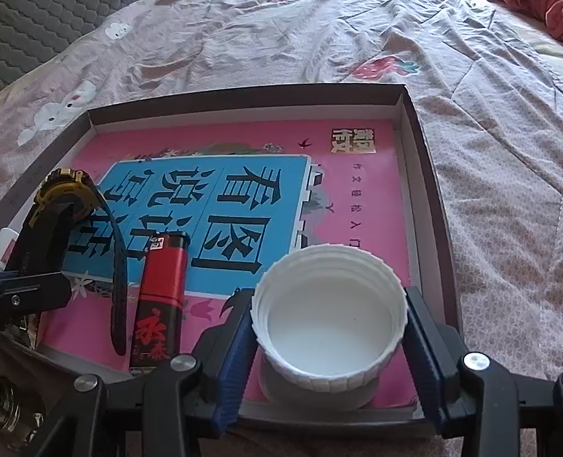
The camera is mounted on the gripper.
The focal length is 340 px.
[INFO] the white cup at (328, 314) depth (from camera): 106 mm
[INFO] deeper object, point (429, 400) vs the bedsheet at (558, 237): the bedsheet at (558, 237)
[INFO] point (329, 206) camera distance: 195 mm
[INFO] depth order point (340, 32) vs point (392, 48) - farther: point (340, 32)
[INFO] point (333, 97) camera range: 249 mm
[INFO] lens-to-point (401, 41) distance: 363 mm
